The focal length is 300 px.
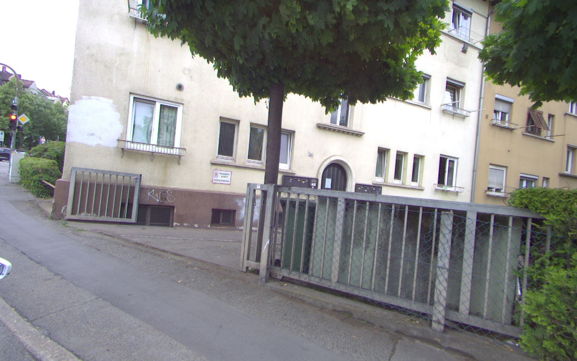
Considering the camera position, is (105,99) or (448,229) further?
(105,99)

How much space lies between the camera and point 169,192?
24.2 feet

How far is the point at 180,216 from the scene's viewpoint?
7488 millimetres

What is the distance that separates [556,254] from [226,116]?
7178 millimetres

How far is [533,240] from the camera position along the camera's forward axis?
124 inches

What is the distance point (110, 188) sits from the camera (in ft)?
22.4

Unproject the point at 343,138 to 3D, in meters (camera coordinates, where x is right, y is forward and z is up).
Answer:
(1.72, 9.60, 1.57)

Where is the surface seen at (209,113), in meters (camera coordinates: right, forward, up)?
(-2.12, 7.80, 1.89)

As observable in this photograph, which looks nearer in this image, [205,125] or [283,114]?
[283,114]

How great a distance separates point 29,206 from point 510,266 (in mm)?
9600

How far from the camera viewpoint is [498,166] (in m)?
13.1

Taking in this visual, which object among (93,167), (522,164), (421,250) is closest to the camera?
(421,250)

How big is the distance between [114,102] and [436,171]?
1085 cm

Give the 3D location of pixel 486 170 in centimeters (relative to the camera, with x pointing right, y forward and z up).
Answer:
(846, 1271, 76)

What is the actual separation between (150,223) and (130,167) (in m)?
1.42

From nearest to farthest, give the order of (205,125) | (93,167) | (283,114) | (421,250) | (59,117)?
(421,250) < (283,114) < (93,167) < (205,125) < (59,117)

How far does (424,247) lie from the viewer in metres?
3.09

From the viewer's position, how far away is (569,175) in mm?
14769

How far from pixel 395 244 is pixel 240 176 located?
5.65 m

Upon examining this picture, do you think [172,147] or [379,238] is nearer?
[379,238]

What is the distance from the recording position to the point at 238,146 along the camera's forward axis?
8.15 m

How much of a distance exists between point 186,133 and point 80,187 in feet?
8.55

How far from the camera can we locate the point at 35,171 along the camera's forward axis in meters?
8.40
